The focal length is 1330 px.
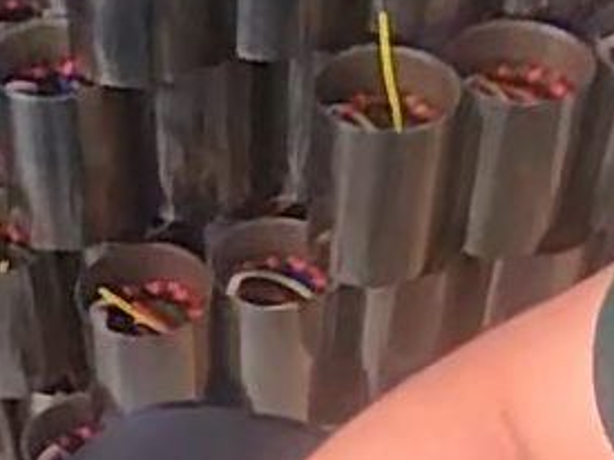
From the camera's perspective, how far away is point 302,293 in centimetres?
97.1

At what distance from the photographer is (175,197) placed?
1019 mm

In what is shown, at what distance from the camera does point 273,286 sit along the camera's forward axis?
3.225 ft

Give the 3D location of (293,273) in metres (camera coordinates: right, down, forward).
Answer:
(-0.010, 0.032, 0.973)

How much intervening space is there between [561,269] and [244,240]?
23.2 centimetres

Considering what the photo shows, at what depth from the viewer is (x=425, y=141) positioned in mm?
859

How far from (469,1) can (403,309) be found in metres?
0.219

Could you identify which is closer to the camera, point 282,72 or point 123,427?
point 123,427

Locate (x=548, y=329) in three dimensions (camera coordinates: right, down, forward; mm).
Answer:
(79, 33, 449)

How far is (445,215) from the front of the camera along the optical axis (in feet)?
3.020

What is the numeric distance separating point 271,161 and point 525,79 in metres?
0.197

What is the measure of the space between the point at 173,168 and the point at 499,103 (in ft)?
0.836

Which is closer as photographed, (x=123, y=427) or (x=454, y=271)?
(x=123, y=427)

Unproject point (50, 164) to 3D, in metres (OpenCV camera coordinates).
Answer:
(-0.176, -0.045, 0.906)

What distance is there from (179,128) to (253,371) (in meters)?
0.189

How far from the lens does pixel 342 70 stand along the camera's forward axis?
35.35 inches

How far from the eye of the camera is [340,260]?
92.1 cm

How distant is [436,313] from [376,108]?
16.2cm

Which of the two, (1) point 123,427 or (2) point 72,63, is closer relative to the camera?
(1) point 123,427

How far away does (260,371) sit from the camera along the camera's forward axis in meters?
0.995

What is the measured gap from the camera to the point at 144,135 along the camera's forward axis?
0.936 metres
